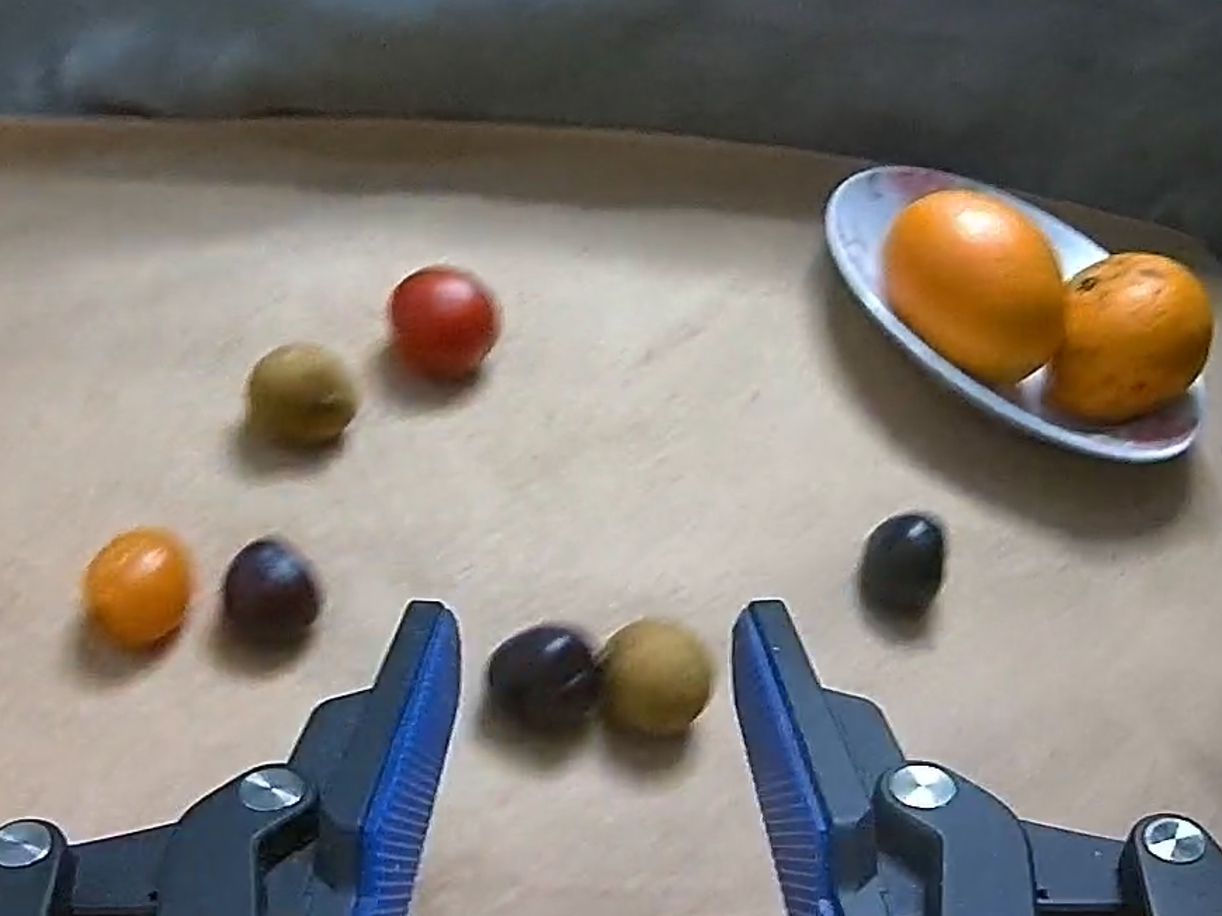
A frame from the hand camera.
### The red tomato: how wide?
3.1 cm

